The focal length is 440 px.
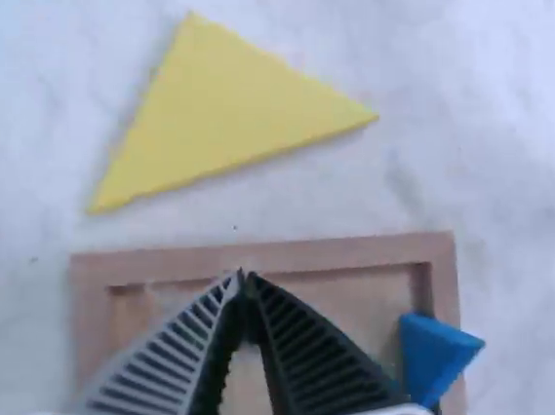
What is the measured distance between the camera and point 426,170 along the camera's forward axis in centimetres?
15.7

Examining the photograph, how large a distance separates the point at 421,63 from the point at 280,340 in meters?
0.114

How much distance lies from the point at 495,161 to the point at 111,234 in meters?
0.136

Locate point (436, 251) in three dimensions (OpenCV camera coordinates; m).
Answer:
(0.053, 0.015, 0.148)

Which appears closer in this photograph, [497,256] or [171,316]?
[171,316]

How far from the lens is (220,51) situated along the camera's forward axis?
134 millimetres

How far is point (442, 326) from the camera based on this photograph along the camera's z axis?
13.6 centimetres

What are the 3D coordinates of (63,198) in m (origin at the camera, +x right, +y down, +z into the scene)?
(-0.064, -0.003, 0.132)

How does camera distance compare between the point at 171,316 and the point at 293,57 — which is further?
the point at 293,57

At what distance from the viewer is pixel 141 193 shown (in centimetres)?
12.9

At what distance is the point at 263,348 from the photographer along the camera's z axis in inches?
3.92

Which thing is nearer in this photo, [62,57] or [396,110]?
[62,57]

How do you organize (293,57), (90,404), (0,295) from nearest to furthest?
1. (90,404)
2. (0,295)
3. (293,57)

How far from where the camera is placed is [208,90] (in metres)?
0.133

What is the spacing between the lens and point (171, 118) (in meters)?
0.131

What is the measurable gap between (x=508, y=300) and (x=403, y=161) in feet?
0.211

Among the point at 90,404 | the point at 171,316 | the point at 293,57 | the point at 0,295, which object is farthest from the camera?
the point at 293,57

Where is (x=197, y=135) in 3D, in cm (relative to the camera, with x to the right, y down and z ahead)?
(-2.4, -2.2, 13.2)

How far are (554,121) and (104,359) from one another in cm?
17.8

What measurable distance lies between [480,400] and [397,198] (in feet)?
0.256

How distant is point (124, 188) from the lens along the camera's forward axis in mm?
128

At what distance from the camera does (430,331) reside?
134 mm
